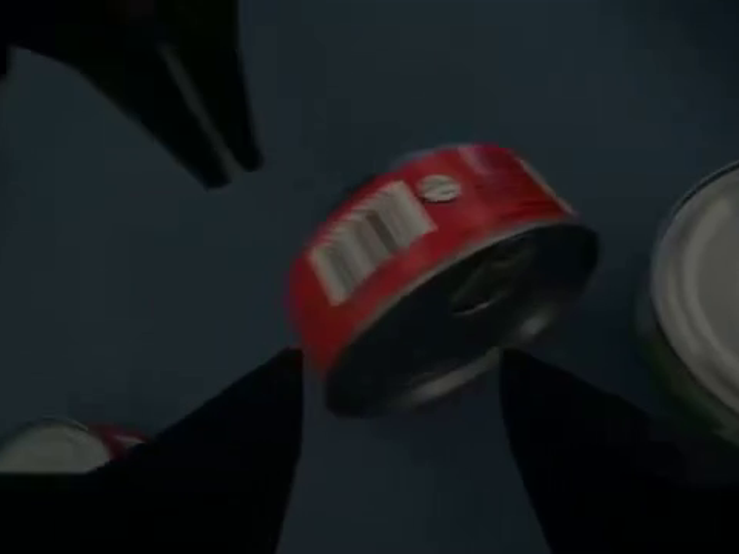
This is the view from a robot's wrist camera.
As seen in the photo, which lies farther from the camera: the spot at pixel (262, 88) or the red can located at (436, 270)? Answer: The spot at pixel (262, 88)
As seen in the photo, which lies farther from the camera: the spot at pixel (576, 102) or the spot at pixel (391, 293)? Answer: The spot at pixel (576, 102)
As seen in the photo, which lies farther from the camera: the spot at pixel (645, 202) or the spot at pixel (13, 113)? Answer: The spot at pixel (13, 113)
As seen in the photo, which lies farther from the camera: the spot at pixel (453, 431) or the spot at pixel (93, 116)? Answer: The spot at pixel (93, 116)
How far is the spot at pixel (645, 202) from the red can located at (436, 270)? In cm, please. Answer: 11.9 cm
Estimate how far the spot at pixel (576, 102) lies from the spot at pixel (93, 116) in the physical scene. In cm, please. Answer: 27.0 cm
